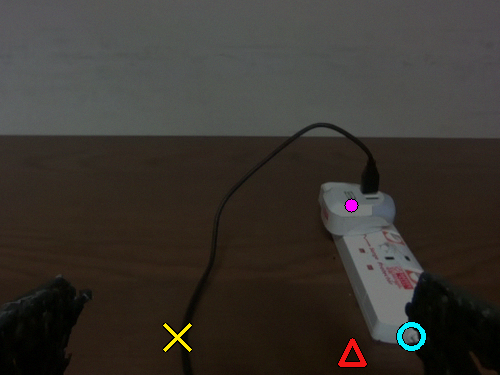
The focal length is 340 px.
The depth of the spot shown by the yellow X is 27.1 centimeters.
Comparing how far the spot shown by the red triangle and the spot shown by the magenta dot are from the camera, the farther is the spot shown by the magenta dot.
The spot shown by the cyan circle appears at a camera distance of 26.7 centimeters.
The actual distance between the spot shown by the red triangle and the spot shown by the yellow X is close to 13.8 centimeters.
